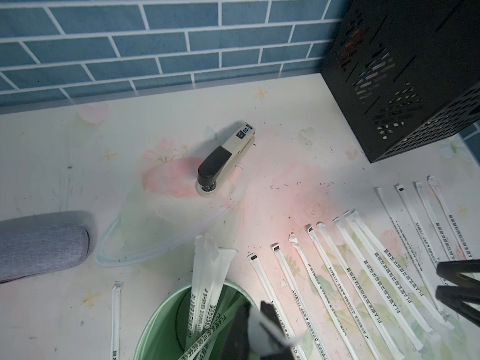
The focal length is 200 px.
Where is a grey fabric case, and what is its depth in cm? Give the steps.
Position in the image: (47, 249)
Edges: (26, 230), (32, 274)
Size in pixels = sqrt((32 - 26)^2 + (274 - 230)^2) = 44 px
Physical size: about 5.6 cm
Distance = focal length * physical size / size in pixels = 200 * 5.6 / 44 = 25.5 cm
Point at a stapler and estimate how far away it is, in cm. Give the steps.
Position in the image: (217, 166)
Edges: (198, 192), (249, 124)
Size in pixels = sqrt((249 - 198)^2 + (192 - 124)^2) = 85 px
Physical size: about 14.8 cm
Distance = focal length * physical size / size in pixels = 200 * 14.8 / 85 = 34.8 cm
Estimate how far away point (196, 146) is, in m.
0.38
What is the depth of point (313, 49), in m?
0.47
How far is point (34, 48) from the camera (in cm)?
31.5
